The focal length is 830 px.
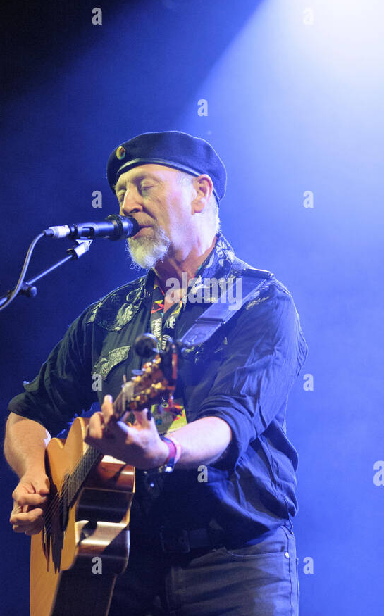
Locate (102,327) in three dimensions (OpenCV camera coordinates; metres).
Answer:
(-0.30, 0.06, 2.75)

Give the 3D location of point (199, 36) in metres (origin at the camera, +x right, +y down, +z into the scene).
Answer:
(0.03, -1.08, 3.29)

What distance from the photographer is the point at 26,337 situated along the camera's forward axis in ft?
10.3

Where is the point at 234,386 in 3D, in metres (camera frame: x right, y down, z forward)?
(0.11, 0.20, 2.12)

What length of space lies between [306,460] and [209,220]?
0.93m

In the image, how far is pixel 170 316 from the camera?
2.54m

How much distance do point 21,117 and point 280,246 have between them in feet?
3.79

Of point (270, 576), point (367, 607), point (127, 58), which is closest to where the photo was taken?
point (270, 576)

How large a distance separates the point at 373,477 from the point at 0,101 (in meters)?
2.04

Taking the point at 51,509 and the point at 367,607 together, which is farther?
the point at 367,607

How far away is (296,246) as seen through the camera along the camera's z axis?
304cm

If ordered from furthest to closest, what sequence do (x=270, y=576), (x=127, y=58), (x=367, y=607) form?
(x=127, y=58)
(x=367, y=607)
(x=270, y=576)

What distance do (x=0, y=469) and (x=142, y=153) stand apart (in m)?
1.28

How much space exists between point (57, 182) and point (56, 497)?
138 cm

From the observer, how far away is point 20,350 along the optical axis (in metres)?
3.12

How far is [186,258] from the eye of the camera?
2629 mm

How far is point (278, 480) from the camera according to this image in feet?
7.47

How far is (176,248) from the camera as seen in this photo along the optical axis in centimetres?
262

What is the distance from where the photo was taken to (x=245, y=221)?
3.08m

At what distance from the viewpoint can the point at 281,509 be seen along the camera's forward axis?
2.25 metres

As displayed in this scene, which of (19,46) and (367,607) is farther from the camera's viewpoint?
(19,46)

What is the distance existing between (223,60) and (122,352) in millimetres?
1332

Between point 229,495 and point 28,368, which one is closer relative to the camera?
point 229,495
